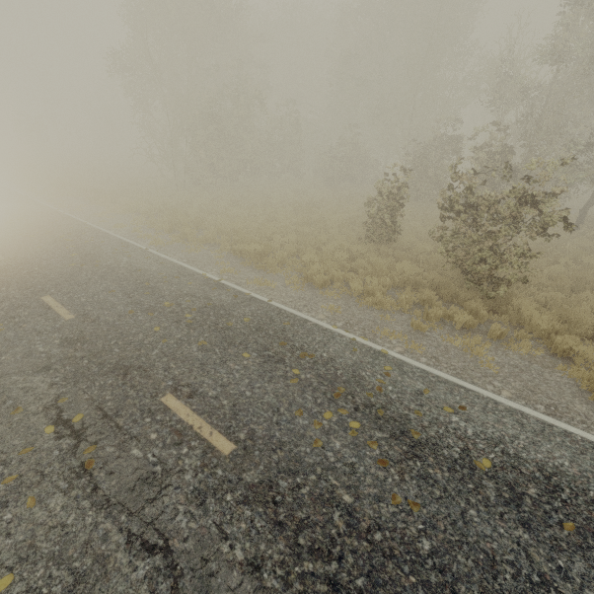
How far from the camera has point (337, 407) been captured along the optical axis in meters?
4.99

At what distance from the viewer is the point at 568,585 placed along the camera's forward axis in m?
3.15

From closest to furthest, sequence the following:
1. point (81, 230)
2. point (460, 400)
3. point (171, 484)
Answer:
point (171, 484)
point (460, 400)
point (81, 230)

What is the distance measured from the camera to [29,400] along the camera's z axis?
187 inches

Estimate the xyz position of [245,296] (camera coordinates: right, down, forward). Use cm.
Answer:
(-136, -2, 824)

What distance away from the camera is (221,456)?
13.5 ft

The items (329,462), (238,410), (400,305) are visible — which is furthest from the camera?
(400,305)

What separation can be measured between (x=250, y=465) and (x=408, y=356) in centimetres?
400

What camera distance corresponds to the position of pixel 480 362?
6576mm

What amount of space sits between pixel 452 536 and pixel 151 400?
14.0 feet

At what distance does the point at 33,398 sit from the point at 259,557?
4.15 meters

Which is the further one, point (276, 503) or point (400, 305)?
point (400, 305)

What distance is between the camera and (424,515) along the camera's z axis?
363 centimetres

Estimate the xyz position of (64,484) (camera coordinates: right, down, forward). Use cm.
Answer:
(-273, 220, 369)

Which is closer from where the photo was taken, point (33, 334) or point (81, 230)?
point (33, 334)

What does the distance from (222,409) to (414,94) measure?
979 inches

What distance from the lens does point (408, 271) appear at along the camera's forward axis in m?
9.93

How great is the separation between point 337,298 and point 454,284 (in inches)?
155

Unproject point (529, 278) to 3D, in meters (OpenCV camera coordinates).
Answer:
(7.28, -0.59, 10.03)

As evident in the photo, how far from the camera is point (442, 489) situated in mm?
3911

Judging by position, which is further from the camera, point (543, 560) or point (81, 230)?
point (81, 230)

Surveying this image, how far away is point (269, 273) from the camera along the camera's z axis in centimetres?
1006
